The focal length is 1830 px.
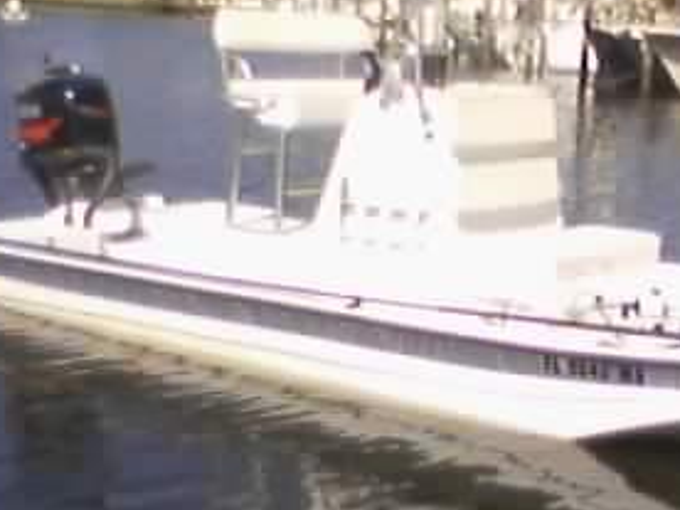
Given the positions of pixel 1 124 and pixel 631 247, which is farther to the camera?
pixel 1 124

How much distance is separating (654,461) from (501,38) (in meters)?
4.19

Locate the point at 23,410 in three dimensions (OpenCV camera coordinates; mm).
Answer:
(-2305, 1133, 13758)

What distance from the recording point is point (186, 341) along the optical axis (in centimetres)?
1509

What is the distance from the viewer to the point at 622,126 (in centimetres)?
4397

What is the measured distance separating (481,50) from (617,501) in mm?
4502

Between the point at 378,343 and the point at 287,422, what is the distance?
0.88m

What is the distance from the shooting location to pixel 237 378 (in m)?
14.6

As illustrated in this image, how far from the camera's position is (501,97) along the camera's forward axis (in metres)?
14.0

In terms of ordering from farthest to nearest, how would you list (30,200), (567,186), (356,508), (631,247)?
(567,186)
(30,200)
(631,247)
(356,508)

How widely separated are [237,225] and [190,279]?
107cm

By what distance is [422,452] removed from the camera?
41.8ft

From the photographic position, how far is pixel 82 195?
16744 mm

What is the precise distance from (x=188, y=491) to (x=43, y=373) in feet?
10.6

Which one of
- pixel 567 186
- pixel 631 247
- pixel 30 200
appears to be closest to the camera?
pixel 631 247

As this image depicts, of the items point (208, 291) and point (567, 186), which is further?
point (567, 186)

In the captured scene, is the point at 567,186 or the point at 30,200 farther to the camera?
the point at 567,186

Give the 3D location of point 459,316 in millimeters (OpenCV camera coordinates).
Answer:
(848, 439, 13038)

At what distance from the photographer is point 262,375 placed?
1455 centimetres

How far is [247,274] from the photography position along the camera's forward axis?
1452 centimetres

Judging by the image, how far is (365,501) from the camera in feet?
38.5

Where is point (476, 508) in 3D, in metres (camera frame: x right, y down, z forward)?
(0.86, 1.60, 11.59)

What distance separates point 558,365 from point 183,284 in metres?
3.65
